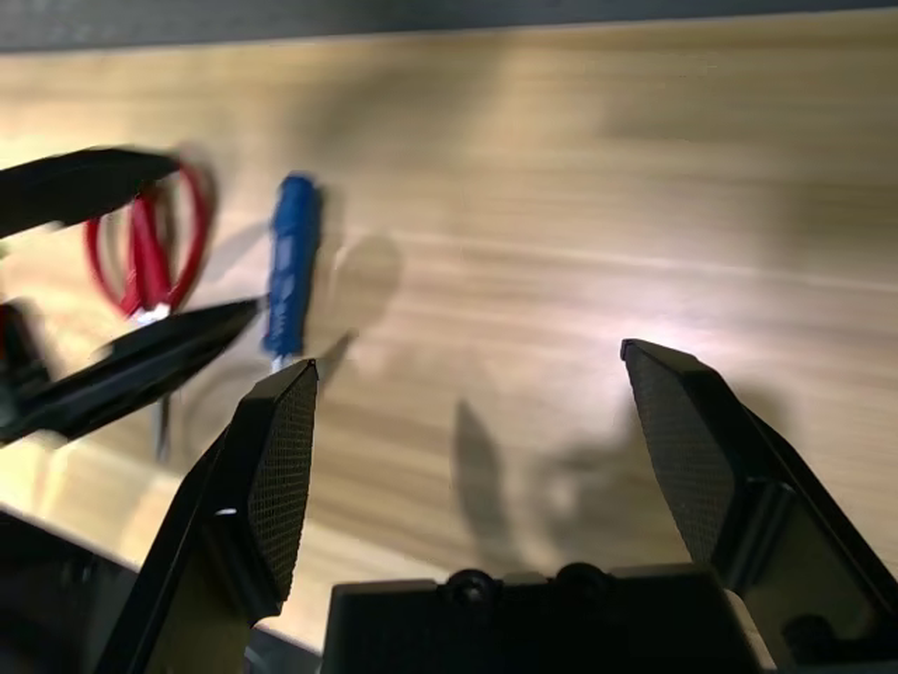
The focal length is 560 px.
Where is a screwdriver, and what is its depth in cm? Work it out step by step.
Pixel: (292, 260)
Endpoints: (270, 271), (314, 274)
Size in pixels = √((314 - 270)² + (274 - 271)²) = 44 px
True size ≈ 2.0 cm
Distance = focal length · true size / size in pixels = 560 · 2.0 / 44 = 25.5 cm
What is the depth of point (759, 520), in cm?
7.9
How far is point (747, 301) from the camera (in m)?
0.205
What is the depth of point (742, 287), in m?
0.206
